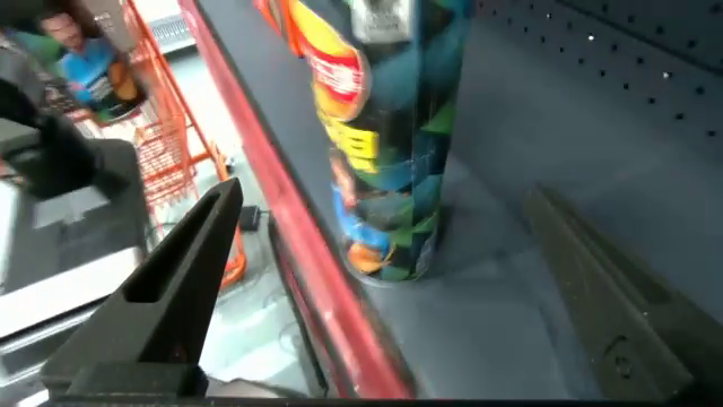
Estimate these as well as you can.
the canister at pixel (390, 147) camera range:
15.1 centimetres
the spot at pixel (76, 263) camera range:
39.3 centimetres
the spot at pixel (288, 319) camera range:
121.3 centimetres
